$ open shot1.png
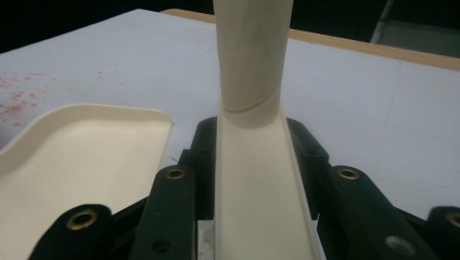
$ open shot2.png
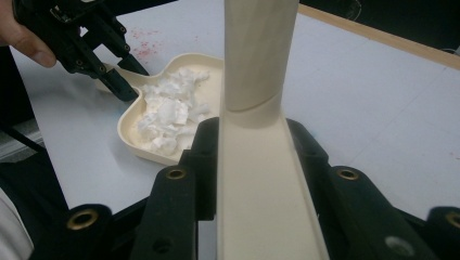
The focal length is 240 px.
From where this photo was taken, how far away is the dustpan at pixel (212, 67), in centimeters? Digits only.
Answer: 31.8
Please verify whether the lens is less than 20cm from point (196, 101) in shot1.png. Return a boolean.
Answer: false
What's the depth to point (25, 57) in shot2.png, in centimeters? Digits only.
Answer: 36.8
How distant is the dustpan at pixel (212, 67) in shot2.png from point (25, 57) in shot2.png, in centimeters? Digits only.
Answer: 30.3
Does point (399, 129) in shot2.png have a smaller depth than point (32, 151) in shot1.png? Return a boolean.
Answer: false
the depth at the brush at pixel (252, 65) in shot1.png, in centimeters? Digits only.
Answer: 8.1
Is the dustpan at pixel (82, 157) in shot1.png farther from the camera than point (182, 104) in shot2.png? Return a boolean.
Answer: false
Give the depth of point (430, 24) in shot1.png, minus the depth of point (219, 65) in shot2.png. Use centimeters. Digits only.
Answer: 88.2
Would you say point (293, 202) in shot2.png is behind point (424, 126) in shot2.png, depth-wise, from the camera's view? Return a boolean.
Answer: false
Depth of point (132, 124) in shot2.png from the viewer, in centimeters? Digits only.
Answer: 24.8
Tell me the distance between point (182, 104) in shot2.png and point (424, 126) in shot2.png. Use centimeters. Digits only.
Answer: 27.5
